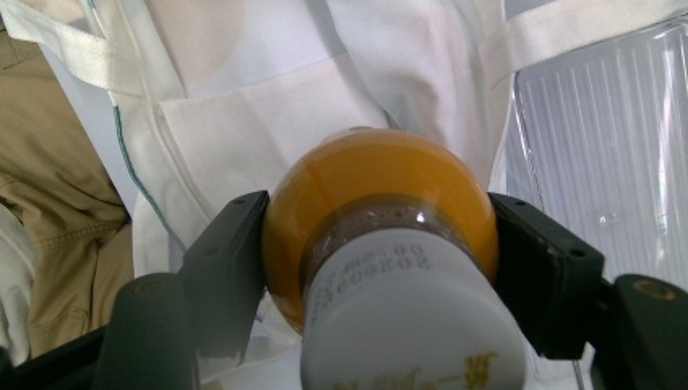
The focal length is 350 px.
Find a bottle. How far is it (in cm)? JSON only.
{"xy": [380, 254], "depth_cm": 5.9}
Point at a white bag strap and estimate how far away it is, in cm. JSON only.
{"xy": [99, 60], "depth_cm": 17.0}
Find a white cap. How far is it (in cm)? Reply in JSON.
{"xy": [411, 329], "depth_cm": 5.3}
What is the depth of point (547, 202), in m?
0.27
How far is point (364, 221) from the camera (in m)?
0.07
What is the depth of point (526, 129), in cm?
25.6
